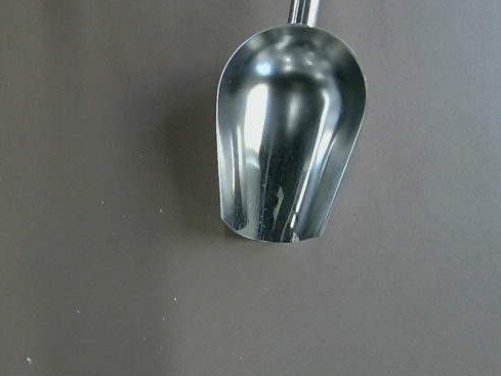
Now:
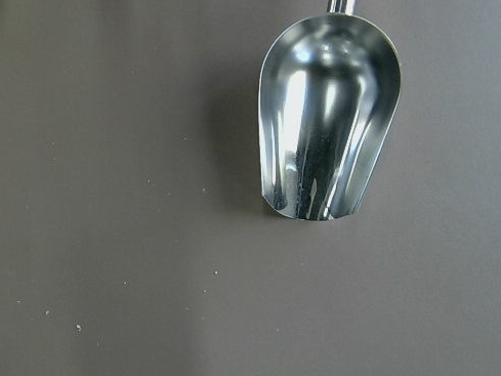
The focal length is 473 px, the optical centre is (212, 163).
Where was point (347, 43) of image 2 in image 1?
[310, 55]
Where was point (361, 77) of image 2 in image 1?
[325, 91]
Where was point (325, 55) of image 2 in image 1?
[287, 67]
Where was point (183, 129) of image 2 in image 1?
[139, 146]
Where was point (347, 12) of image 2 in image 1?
[309, 23]
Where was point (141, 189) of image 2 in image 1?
[94, 210]
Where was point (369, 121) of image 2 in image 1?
[334, 137]
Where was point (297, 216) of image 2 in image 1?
[260, 238]
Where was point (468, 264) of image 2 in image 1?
[438, 285]
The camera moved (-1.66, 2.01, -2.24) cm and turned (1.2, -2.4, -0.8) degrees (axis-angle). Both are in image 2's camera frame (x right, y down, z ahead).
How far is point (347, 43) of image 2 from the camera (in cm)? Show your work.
Match in image 1: (310, 55)
Lens distortion: small
Without the rotation = (310, 55) rotated by (-1.2, 2.4, 0.8) degrees = (332, 66)
Parallax in y = 66 - 43 = 23 px
Pixels from centre = 66 - 163 = -97 px
Depth = (focal length * move down - pixels from centre * move ahead) / parallax = (473 * 2.01 - (-97) * (-2.24)) / 23 = (950.73 - 217.28) / 23 = 733.45 / 23 = 31.9 cm
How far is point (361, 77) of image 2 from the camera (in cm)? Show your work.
Match in image 1: (325, 91)
Lens distortion: small
Without the rotation = (325, 91) rotated by (-1.2, 2.4, 0.8) degrees = (347, 102)
Parallax in y = 102 - 77 = 25 px
Pixels from centre = 102 - 163 = -61 px
Depth = (focal length * move down - pixels from centre * move ahead) / parallax = (473 * 2.01 - (-61) * (-2.24)) / 25 = (950.73 - 136.64) / 25 = 814.09 / 25 = 32.6 cm
